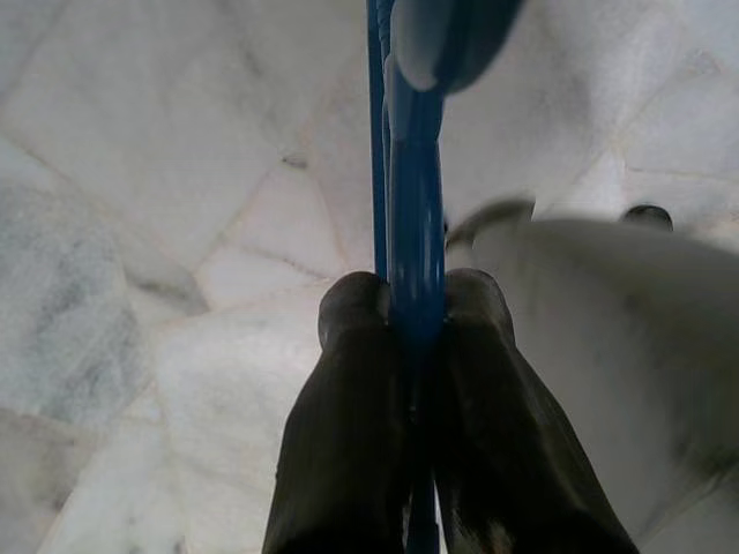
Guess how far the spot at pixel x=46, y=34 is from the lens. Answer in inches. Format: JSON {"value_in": 22.5}
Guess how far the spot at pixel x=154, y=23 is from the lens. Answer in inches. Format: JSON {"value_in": 22.0}
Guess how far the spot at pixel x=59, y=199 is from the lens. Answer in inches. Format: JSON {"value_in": 24.2}
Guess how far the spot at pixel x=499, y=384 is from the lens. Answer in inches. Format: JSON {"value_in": 2.5}
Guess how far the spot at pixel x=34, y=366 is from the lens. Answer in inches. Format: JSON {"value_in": 26.3}
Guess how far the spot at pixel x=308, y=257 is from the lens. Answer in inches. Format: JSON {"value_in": 23.7}
